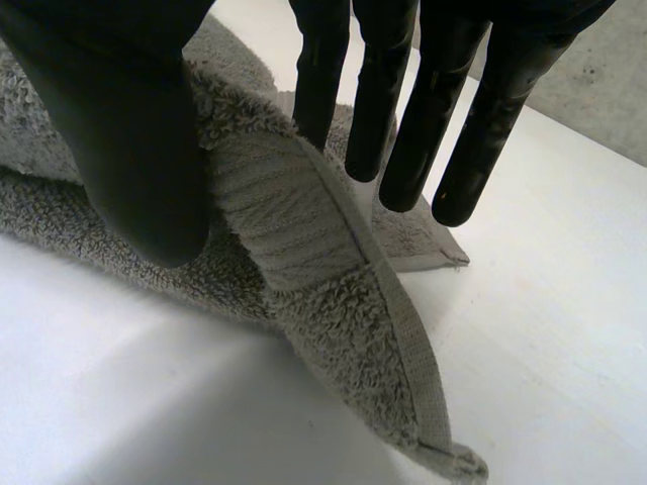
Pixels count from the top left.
<question>Tell me how far into the scene point <534, 142> sits, measured from the camera.</question>
<answer>52.7 cm</answer>
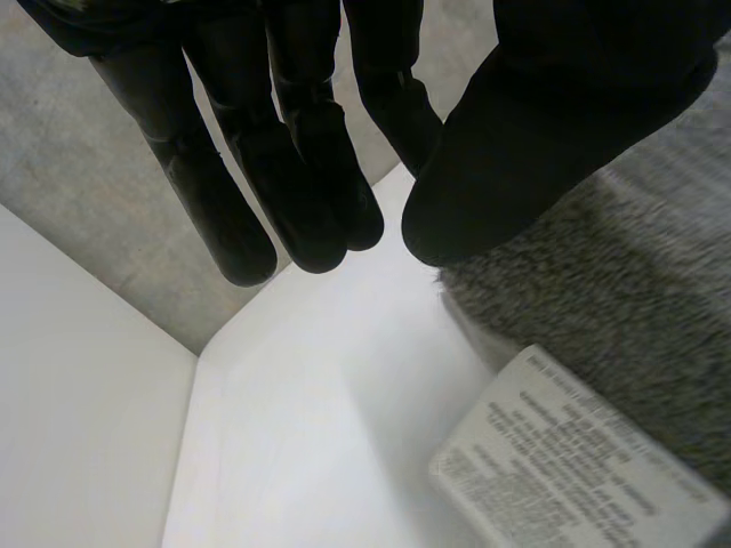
<question>Tell me how far into the scene point <61, 121> sits, measured from the camera.</question>
<answer>50.6 cm</answer>
